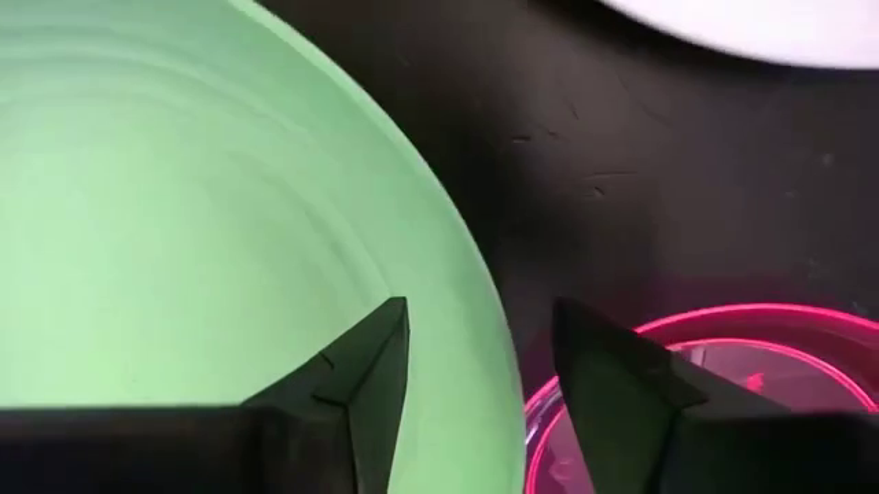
Is the light green plate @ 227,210 leftward or rightward of the gripper? Left
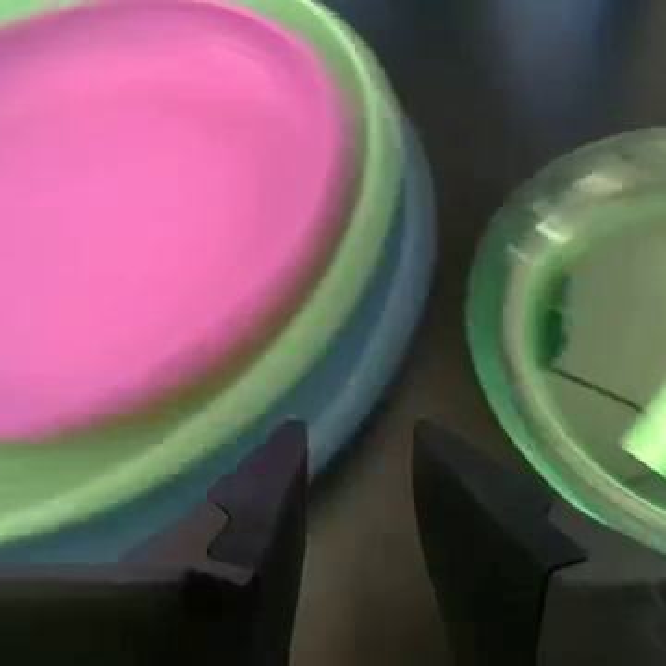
Is the small translucent pink-red plate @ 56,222 leftward or rightward of the gripper? Left
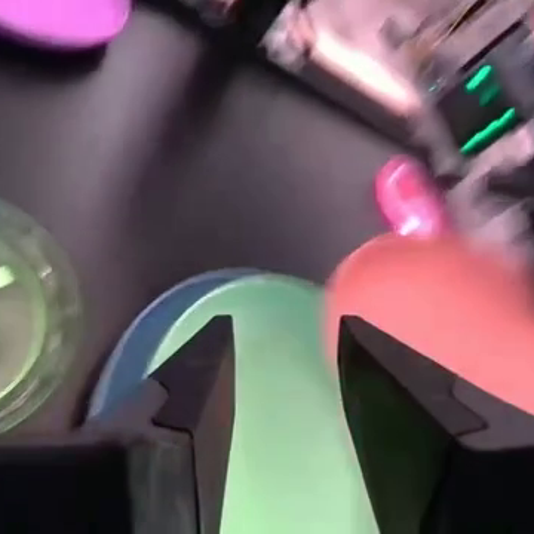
Is the light green plate @ 295,491 leftward or rightward of the gripper? Right
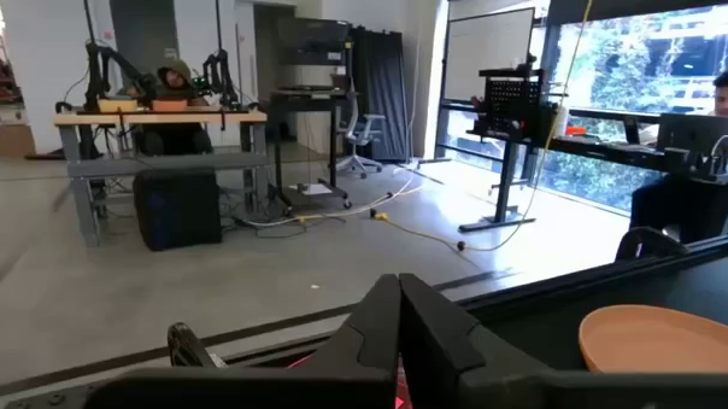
Is the orange plate @ 638,338 leftward or rightward of the gripper? Right
